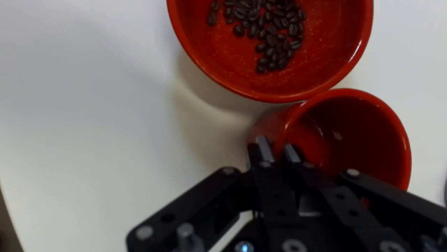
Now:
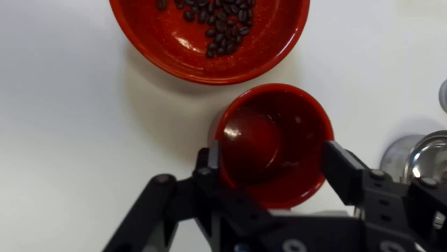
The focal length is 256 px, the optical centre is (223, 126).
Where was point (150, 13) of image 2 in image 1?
[200, 28]
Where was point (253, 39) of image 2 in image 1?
[305, 54]
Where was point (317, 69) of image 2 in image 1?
[370, 85]
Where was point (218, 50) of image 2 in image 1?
[268, 65]
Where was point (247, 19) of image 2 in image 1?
[298, 33]
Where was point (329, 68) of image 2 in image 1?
[383, 84]
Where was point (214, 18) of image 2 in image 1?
[265, 32]
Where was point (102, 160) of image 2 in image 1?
[147, 180]
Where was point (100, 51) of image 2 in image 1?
[147, 66]
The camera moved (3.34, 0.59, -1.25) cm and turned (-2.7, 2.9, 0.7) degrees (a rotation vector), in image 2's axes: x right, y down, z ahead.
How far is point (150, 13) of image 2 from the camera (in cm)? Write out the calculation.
Same point in image 1: (200, 28)
Lens distortion: small
With the camera's turn undone = (200, 28) rotated by (2.7, -2.9, -0.7) degrees = (185, 14)
Disparity in x = 185 − 150 = 35 px
Pixels from centre = 185 − 223 = -38 px
Depth = (focal length × move right − pixels from centre × move ahead) ÷ disparity = (256 × 3.34 − (-38) × (-1.25)) ÷ 35 = (855.04 − 47.5) ÷ 35 = 807.54 ÷ 35 = 23.1 cm
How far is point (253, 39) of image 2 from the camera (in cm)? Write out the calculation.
Same point in image 1: (305, 54)
Lens distortion: small
With the camera's turn undone = (305, 54) rotated by (2.7, -2.9, -0.7) degrees = (291, 41)
Disparity in x = 291 − 253 = 38 px
Pixels from centre = 291 − 223 = 68 px
Depth = (focal length × move right − pixels from centre × move ahead) ÷ disparity = (256 × 3.34 − 68 × (-1.25)) ÷ 38 = (855.04 − (-85)) ÷ 38 = 940.04 ÷ 38 = 24.7 cm
